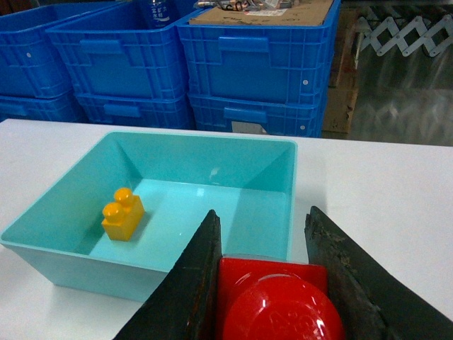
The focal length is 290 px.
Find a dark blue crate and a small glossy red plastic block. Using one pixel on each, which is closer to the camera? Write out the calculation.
Dark blue crate: pixel (102, 109), depth ~ 75.3 cm
Small glossy red plastic block: pixel (270, 300), depth ~ 6.5 cm
Comparison: 6.5 < 75.3
Closer to the camera: small glossy red plastic block
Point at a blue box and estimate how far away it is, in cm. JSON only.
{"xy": [33, 71], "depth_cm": 69.4}
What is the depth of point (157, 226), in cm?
43.9
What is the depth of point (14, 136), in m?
0.714
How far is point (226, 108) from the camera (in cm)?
67.1
